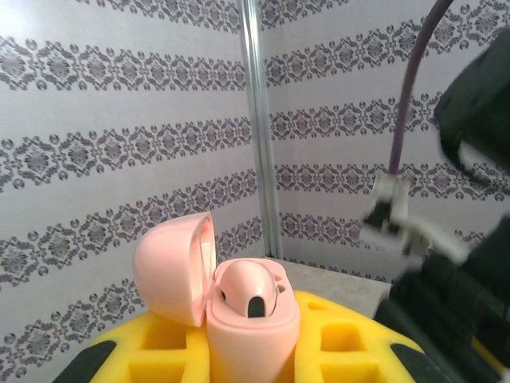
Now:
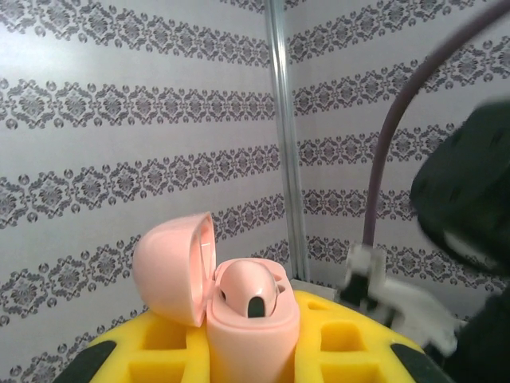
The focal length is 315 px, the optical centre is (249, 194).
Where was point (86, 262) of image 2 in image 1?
[35, 244]
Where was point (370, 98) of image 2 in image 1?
[345, 67]
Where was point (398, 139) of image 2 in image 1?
[373, 110]
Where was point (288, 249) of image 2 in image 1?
[261, 226]
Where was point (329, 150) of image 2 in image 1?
[302, 123]
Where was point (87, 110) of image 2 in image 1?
[27, 71]
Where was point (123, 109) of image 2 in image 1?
[72, 72]
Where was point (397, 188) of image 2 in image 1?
[370, 162]
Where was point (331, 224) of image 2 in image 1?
[304, 200]
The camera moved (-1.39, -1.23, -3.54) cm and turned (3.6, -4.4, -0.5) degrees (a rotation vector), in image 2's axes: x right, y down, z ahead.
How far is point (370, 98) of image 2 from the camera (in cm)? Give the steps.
Same point in image 1: (345, 67)
Lens distortion: small
Without the rotation = (345, 67) rotated by (-3.6, 4.4, 0.5) degrees = (371, 87)
Parallax in y = 87 - 98 = -11 px
Pixels from centre = 87 - 194 = -107 px
Depth = (focal length * move down - pixels from centre * move ahead) / parallax = (315 * (-1.23) - (-107) * (-3.54)) / (-11) = (-387.45 - 378.78) / (-11) = -766.23 / (-11) = 69.7 cm
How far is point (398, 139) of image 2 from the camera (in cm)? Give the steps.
Same point in image 1: (373, 110)
Lens distortion: small
Without the rotation = (373, 110) rotated by (-3.6, 4.4, 0.5) degrees = (400, 130)
Parallax in y = 130 - 139 = -9 px, too small to triangulate
Estimated depth: about 67.7 cm
